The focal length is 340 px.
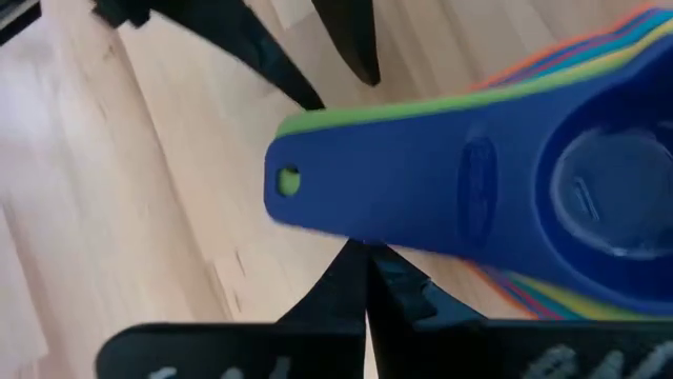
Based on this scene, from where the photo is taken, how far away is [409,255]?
155 millimetres

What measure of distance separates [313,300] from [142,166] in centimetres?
17.3

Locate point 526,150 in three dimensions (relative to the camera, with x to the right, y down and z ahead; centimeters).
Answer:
(4.4, -1.0, 7.7)

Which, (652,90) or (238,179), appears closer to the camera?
(652,90)

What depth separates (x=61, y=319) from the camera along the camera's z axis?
0.22 metres

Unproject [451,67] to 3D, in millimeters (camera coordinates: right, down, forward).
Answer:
(51, -54, 149)

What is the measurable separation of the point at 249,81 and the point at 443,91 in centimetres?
9.6

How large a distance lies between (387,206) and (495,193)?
26mm

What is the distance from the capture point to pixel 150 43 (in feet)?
0.63

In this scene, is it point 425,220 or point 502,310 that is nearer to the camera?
point 425,220

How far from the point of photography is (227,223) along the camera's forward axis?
18.2 cm

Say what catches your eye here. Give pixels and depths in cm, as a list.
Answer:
- dark blue cup (505, 195): 7.9 cm

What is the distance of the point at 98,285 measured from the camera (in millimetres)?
209

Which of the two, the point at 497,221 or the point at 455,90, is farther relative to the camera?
the point at 455,90

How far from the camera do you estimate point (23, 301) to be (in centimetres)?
22.8

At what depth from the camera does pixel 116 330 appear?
20.5 cm

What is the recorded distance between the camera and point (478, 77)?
14.6cm

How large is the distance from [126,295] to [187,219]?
64 millimetres
